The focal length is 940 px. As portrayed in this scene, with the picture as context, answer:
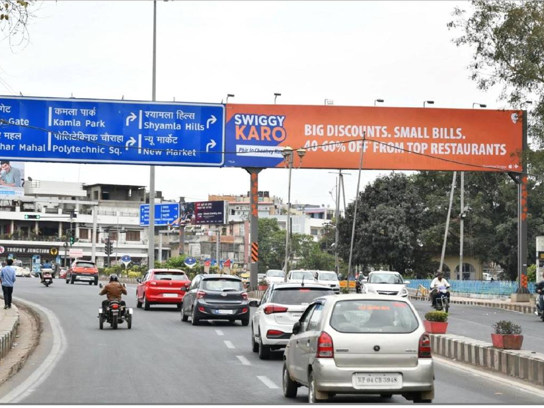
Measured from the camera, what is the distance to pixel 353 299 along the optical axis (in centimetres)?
1140

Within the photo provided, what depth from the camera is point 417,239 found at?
79033mm

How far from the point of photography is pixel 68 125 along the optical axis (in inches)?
1545

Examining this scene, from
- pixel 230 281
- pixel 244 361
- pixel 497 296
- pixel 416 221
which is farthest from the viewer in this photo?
pixel 416 221

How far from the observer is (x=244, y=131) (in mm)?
41741

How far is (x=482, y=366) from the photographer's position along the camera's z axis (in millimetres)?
17313

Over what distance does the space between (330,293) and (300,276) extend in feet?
91.1

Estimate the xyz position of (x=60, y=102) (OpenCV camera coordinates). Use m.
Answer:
(-8.84, -4.23, 39.30)

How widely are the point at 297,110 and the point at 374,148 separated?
12.8 ft

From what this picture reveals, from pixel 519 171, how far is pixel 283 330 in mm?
27600

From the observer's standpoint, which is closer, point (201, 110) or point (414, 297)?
point (201, 110)

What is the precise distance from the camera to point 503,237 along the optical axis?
254 ft

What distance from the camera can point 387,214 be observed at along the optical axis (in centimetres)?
7763

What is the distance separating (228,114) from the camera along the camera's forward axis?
4145cm

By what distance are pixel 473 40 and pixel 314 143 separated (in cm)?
823

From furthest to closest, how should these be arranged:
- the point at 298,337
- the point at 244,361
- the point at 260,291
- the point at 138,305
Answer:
the point at 260,291
the point at 138,305
the point at 244,361
the point at 298,337

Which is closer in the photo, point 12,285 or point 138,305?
point 12,285

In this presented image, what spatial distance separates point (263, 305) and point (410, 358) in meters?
8.39

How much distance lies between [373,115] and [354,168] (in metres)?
2.55

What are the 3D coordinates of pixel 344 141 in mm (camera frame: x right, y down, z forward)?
(3253, -2832, 42611)

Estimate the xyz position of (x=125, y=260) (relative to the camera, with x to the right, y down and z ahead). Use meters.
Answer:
(-11.58, 4.48, 74.23)

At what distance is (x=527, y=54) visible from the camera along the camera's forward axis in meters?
38.6

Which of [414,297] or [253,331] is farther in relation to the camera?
[414,297]
